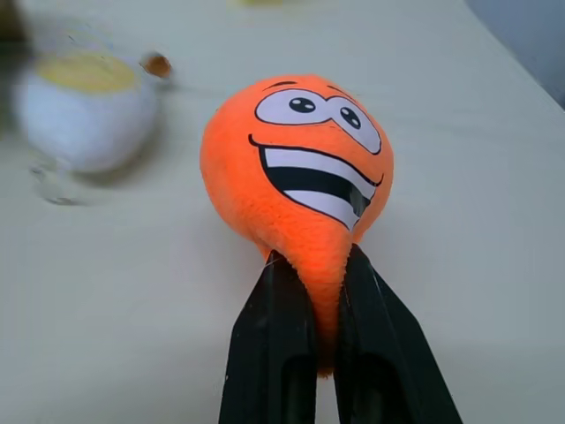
Find the distance between the surface at 26,90 and the camera. Measure in millimeters.
Answer: Roughly 175 mm
depth check: the surface at 311,257 vs the surface at 302,85, which is farther
Answer: The surface at 302,85
Not the pixel distance, the real one: how far is the surface at 347,177 from the surface at 272,230 (millimeters)?
Answer: Roughly 26 mm
Compute the norm of the vector from the surface at 311,257 to the surface at 296,323. Measure in millimeters.
Answer: Roughly 16 mm
